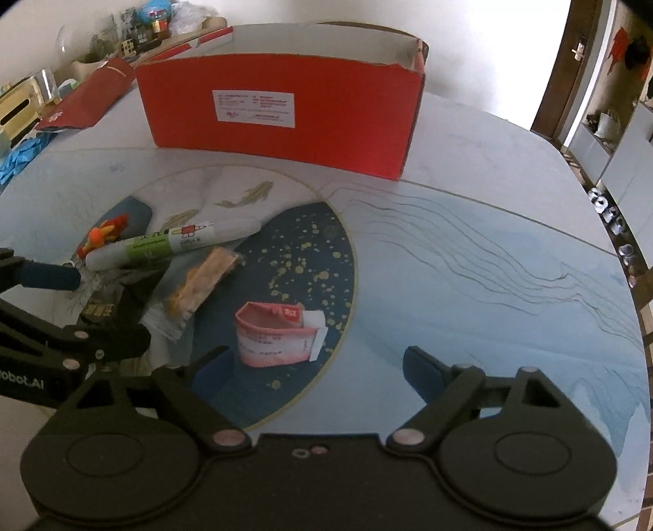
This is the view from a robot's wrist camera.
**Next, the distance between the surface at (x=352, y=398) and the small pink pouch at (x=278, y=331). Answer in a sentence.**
That's roughly 55 mm.

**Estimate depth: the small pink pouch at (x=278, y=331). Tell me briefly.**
About 147 mm.

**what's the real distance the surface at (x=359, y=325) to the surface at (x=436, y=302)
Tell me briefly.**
roughly 55 mm

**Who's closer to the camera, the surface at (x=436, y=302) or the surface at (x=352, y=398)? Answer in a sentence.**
The surface at (x=352, y=398) is in front.

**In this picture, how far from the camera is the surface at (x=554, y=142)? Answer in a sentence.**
The camera is 2014 mm from the surface at (x=554, y=142).

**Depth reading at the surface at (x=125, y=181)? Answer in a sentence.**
I'd say 260 mm.

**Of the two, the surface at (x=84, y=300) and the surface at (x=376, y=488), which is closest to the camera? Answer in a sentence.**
It looks like the surface at (x=376, y=488) is nearer.

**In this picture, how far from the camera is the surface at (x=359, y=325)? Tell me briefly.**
About 179 mm.

